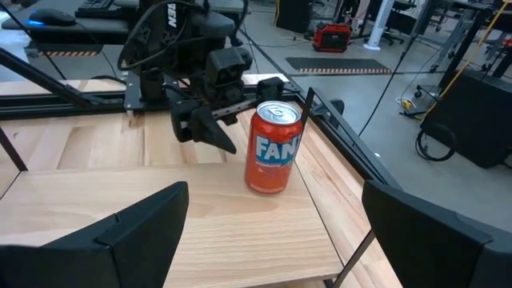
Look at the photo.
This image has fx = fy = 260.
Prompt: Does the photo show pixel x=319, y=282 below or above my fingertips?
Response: In the photo, pixel x=319, y=282 is below the fingertips.

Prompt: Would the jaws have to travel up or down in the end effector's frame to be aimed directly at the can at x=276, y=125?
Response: It's down in the gripper's frame.

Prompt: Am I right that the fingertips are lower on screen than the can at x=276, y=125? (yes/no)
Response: Yes.

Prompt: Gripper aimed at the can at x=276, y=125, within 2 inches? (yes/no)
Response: yes

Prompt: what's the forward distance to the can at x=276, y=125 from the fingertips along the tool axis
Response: That'd be 192 millimetres.

